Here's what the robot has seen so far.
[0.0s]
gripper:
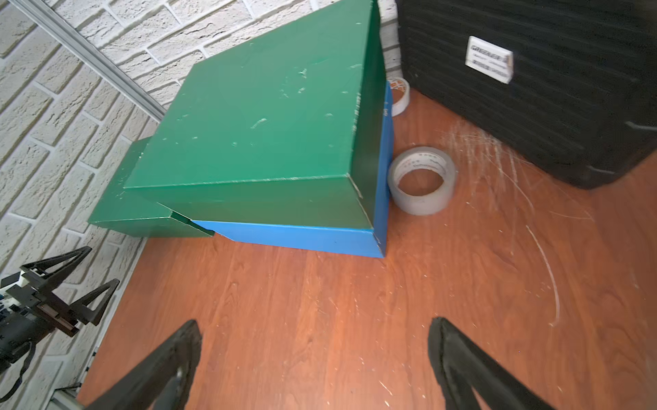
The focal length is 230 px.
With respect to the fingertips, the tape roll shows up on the right side of the frame.
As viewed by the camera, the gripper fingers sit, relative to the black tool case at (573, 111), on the left.
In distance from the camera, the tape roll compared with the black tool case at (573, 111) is farther.
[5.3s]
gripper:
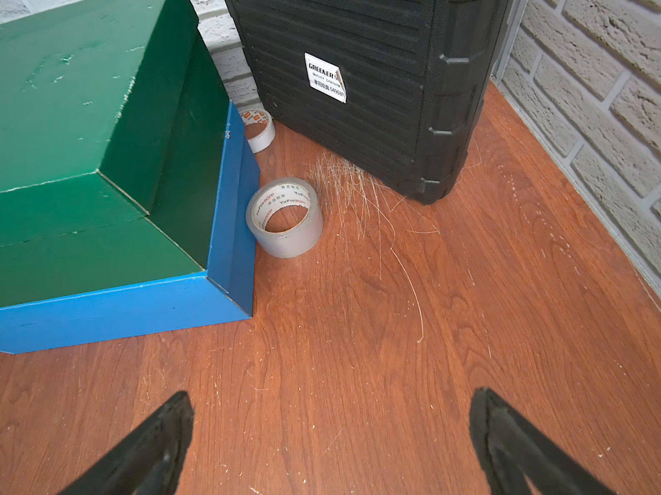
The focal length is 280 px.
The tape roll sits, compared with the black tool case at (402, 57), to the left in the photo.
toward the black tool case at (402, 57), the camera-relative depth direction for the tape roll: closer
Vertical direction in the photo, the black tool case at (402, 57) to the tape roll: down.
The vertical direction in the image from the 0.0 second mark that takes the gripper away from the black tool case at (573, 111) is down.
